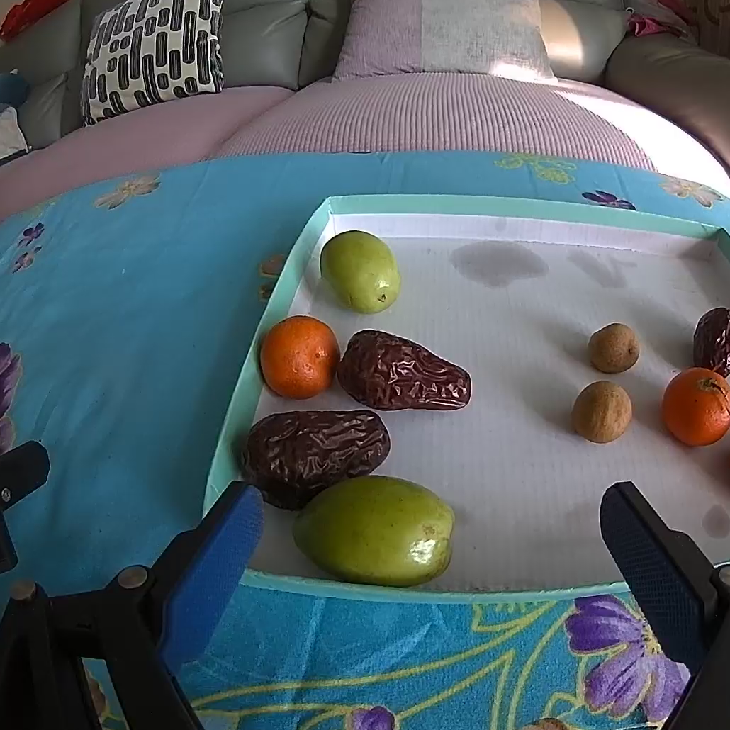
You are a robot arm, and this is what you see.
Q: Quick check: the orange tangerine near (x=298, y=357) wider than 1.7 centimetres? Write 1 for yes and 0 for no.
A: 1
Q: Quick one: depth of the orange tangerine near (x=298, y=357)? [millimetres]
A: 176 millimetres
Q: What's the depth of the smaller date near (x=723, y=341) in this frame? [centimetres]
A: 19 centimetres
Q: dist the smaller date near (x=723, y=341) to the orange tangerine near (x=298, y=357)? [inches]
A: 8 inches
